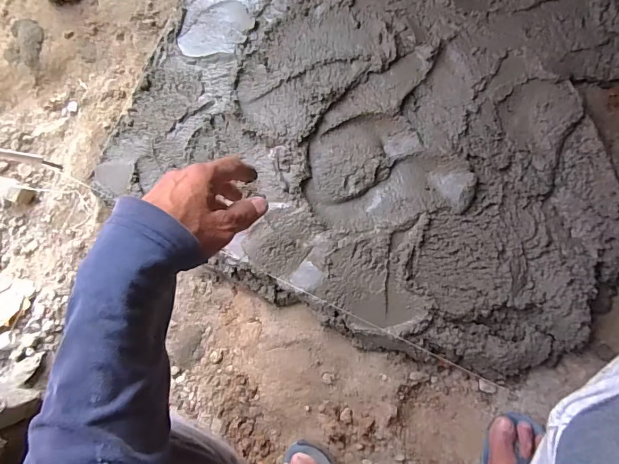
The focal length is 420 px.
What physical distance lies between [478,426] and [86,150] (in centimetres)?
80.8

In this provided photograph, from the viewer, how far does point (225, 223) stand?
0.323 metres

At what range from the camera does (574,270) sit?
1.944ft

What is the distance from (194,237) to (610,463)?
12.10 inches

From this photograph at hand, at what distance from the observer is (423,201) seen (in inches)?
24.79

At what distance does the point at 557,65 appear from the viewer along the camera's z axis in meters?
0.617

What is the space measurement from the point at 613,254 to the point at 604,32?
1.078 feet

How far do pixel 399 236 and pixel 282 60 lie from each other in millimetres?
346

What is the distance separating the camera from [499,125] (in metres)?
0.625

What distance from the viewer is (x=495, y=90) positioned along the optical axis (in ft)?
2.045

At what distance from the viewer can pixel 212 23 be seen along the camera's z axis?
27.82 inches

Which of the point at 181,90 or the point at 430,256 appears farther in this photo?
the point at 181,90

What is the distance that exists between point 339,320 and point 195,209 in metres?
0.396

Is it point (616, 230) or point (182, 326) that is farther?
point (182, 326)

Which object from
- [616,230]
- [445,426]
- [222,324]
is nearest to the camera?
[616,230]

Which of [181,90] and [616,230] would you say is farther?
[181,90]

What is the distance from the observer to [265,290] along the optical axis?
678 millimetres

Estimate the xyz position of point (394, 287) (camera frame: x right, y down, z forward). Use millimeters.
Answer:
(127, 82, 631)

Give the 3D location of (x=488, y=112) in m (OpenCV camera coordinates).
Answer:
(0.271, -0.181, 0.625)

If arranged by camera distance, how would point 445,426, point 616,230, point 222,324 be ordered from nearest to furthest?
point 616,230 → point 445,426 → point 222,324

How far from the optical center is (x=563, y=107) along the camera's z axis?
23.80 inches

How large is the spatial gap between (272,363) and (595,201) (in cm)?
54.0

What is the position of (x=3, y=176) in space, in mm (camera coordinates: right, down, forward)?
(-603, -111, 825)
